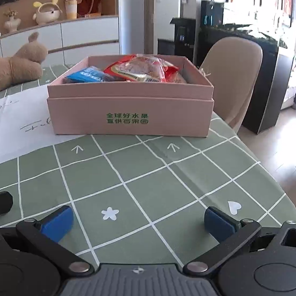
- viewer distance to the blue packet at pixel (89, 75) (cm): 27.0
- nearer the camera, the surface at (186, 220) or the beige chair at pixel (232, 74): surface at (186, 220)
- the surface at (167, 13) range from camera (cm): 262.3
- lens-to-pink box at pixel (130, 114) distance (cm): 22.9
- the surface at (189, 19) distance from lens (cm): 186.6
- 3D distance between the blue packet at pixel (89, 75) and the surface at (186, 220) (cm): 23.4
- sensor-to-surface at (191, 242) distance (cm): 13.4
